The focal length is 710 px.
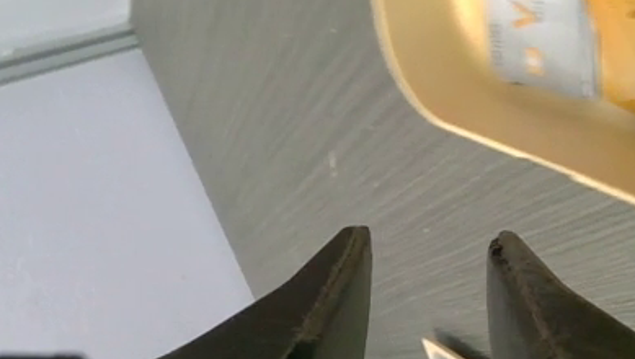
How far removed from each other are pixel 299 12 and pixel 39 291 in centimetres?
60.2

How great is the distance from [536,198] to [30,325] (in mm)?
756

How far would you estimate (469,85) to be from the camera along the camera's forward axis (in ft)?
0.940

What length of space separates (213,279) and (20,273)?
0.224 m

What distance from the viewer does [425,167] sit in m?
0.388

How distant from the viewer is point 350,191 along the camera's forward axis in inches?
19.49

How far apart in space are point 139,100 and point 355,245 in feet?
2.988

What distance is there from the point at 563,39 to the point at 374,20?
0.151 meters

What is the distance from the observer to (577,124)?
240mm

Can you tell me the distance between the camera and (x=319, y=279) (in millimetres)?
112

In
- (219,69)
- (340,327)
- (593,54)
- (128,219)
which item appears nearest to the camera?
(340,327)

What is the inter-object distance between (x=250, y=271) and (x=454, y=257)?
488mm

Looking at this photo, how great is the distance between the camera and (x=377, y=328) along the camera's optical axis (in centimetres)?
55.1

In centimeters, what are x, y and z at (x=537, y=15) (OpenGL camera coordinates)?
(8.2, 6.1, -25.1)

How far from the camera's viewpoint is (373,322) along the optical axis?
21.72 inches

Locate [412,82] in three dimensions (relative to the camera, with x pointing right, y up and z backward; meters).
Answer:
(0.039, 0.039, -0.284)

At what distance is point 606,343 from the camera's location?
80mm

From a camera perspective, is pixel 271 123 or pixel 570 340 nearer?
pixel 570 340

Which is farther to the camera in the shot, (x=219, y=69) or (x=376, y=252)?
(x=219, y=69)

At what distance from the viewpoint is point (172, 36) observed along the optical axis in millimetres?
769

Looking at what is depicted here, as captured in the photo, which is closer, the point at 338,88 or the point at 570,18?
the point at 570,18

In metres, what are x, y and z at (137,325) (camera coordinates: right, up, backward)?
(-0.217, -0.182, -0.935)

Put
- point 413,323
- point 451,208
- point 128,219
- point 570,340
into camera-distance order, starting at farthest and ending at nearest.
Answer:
1. point 128,219
2. point 413,323
3. point 451,208
4. point 570,340
